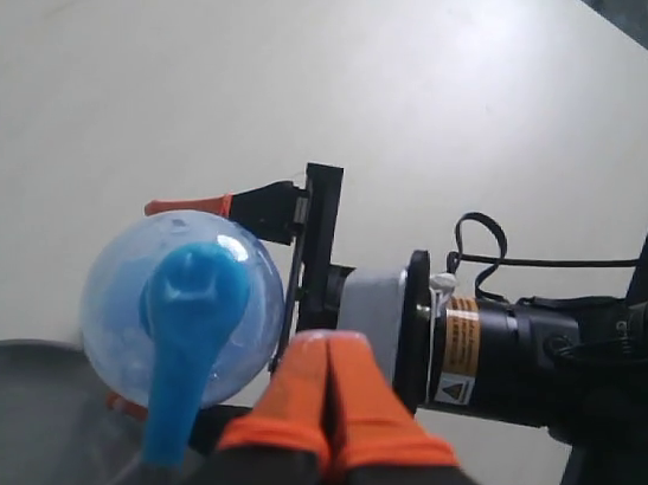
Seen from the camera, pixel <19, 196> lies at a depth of 0.417 meters.
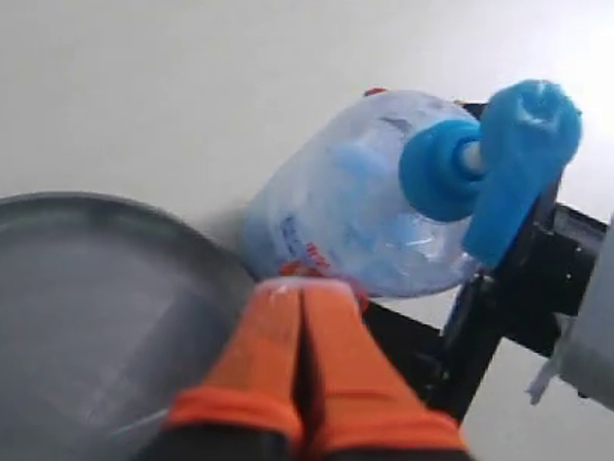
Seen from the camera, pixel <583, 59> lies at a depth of 0.631 meters.
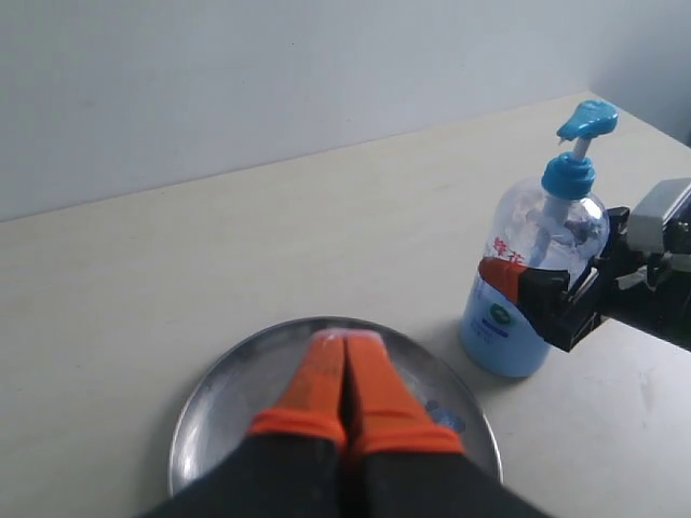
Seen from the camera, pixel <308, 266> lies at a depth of 0.593 meters.
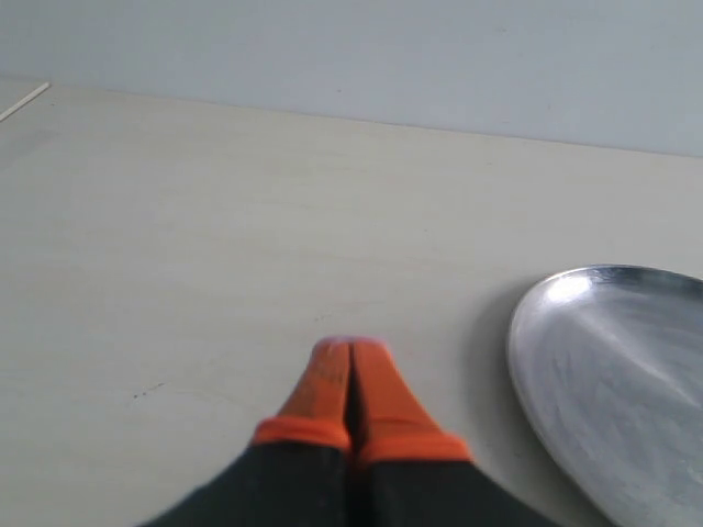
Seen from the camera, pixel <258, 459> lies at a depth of 0.072 meters.
